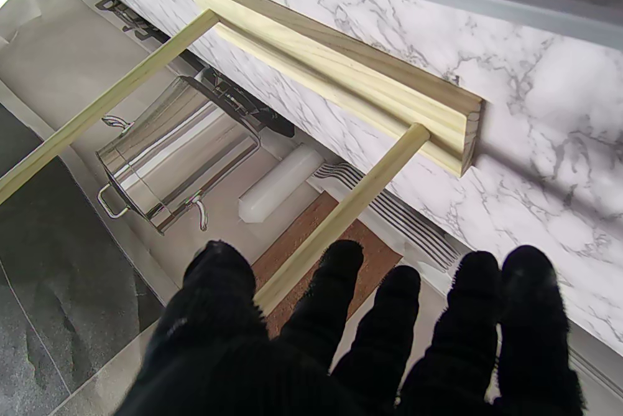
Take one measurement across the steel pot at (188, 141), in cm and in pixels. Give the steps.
True size ≈ 27.6 cm
Edges: (131, 209), (209, 89)
Size in the image = √((209 - 131)² + (209 - 89)²) = 143 px
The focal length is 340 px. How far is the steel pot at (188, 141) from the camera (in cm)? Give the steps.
Depth = focal length · true size / size in the image = 340 · 27.6 / 143 = 65.6 cm
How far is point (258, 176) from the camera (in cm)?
58.0
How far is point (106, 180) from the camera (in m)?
0.632
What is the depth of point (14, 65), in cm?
70.3
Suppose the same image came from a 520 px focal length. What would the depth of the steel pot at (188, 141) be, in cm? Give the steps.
Depth = focal length · true size / size in the image = 520 · 27.6 / 143 = 100.4 cm
